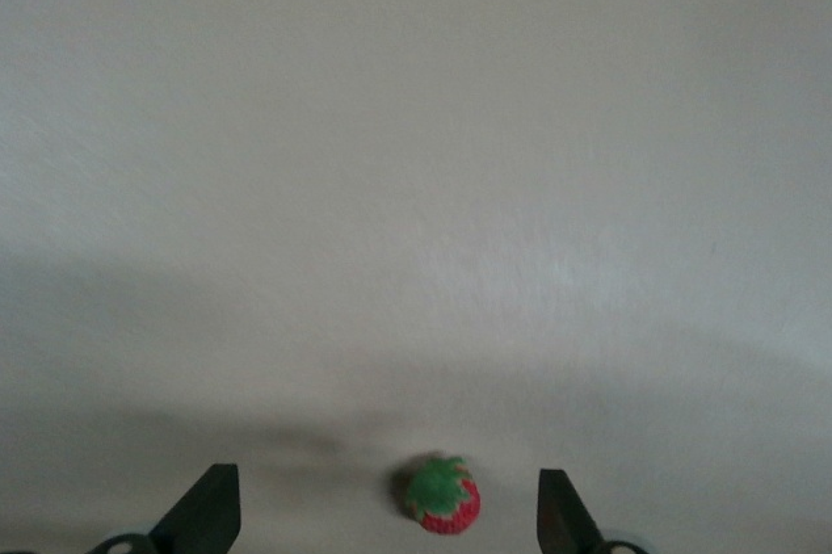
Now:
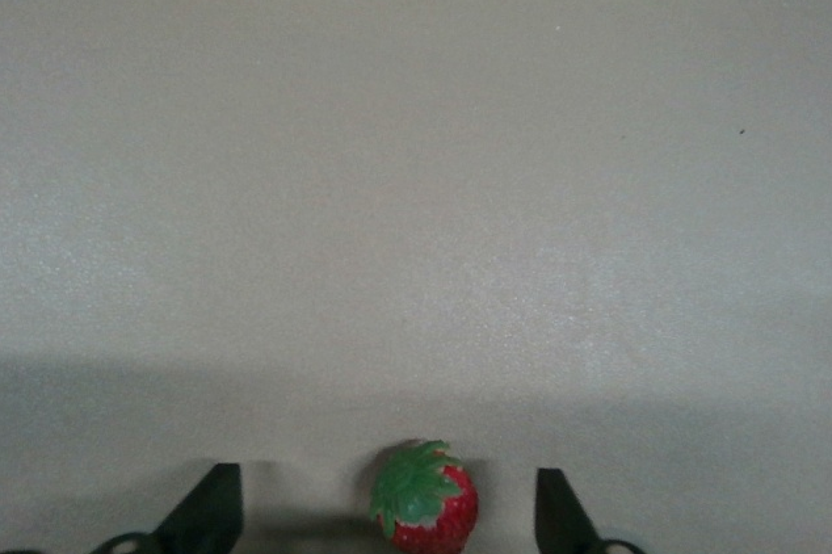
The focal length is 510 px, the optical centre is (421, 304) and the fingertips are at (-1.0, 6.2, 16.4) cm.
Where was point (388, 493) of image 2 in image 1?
[420, 492]
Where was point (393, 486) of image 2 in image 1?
[425, 488]
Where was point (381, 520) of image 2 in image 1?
[413, 509]
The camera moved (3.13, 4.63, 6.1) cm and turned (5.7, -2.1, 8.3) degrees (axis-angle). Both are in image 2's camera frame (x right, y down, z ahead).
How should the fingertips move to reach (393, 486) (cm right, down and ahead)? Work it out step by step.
Same point in image 1: (425, 488)
Lens distortion: small
Corrected for the turn = (425, 488) rotated by (-5.7, 2.1, -8.3) degrees = (476, 544)
Parallax in x = 476 - 393 = 83 px
Pixels from centre = 476 - 421 = 55 px
Depth = (focal length * move right - pixels from centre * move ahead) / parallax = (510 * 3.13 - 55 * 6.1) / 83 = (1596.3 - 335.5) / 83 = 1260.8 / 83 = 15.2 cm
Right of the camera = (x - centre x) * depth / focal length = (393 - 421) * 15.2 / 510 = -0.8 cm
Down from the camera = (y - centre y) * depth / focal length = (486 - 304) * 15.2 / 510 = 5.4 cm
Offset = (right, down, depth) - fingertips = (-0.8, 5.4, 15.2) - (-1.0, 6.2, 16.4) = (0.2, -0.8, -1.2) cm
Is that point where the fingertips would close? yes
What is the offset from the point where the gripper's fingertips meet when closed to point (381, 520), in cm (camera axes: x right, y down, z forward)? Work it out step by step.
Same point in image 1: (413, 509)
Lens distortion: small
Corrected for the turn = (413, 509) rotated by (-5.7, 2.1, -8.3) degrees = (467, 568)
Parallax in x = 467 - 381 = 86 px
Pixels from centre = 467 - 421 = 46 px
Depth = (focal length * move right - pixels from centre * move ahead) / parallax = (510 * 3.13 - 46 * 6.1) / 86 = (1596.3 - 280.6) / 86 = 1315.7 / 86 = 15.3 cm
Right of the camera = (x - centre x) * depth / focal length = (381 - 421) * 15.3 / 510 = -1.2 cm
Down from the camera = (y - centre y) * depth / focal length = (520 - 304) * 15.3 / 510 = 6.5 cm
Offset = (right, down, depth) - fingertips = (-1.2, 6.5, 15.3) - (-1.0, 6.2, 16.4) = (-0.2, 0.3, -1.1) cm
Is that point where the fingertips would close? yes
